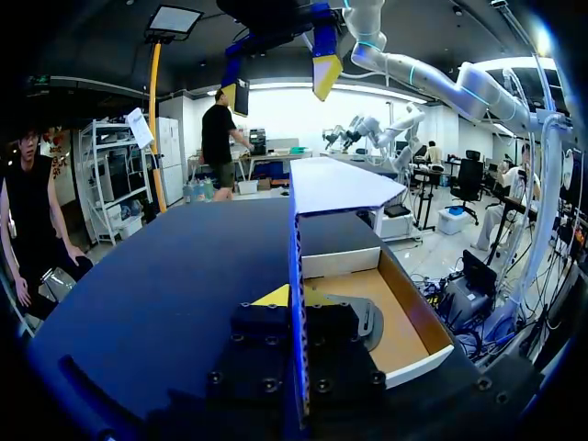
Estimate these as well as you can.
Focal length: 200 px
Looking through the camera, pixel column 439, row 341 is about 12cm away.
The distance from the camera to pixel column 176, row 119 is 360cm.
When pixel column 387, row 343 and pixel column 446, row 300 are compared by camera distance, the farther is pixel column 446, row 300.
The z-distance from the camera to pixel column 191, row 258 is 33cm.
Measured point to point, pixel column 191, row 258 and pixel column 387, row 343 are 35cm apart.
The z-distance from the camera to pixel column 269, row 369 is 5cm.
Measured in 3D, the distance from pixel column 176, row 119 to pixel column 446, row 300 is 540cm.
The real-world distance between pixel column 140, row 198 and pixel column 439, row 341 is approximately 391cm.
